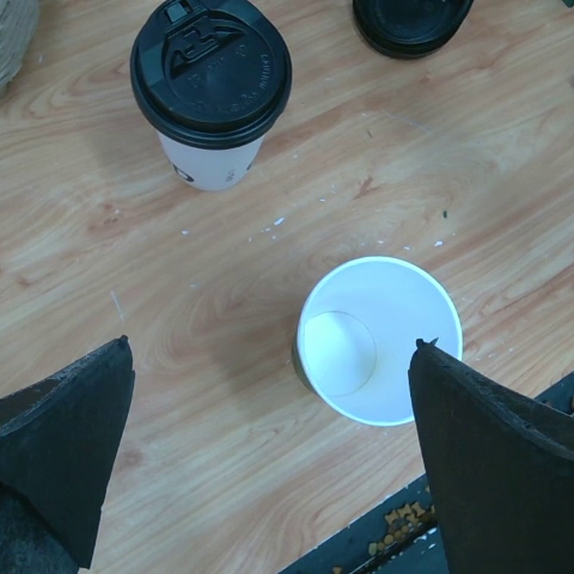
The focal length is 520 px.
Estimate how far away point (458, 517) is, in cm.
11.1
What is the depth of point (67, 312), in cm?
35.7
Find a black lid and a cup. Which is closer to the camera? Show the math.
Black lid: at (212, 59), depth ≈ 28.0 cm
Cup: at (377, 307), depth ≈ 33.9 cm
Compare the depths: 28.0 < 33.9
Closer: black lid
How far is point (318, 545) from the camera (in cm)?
35.0
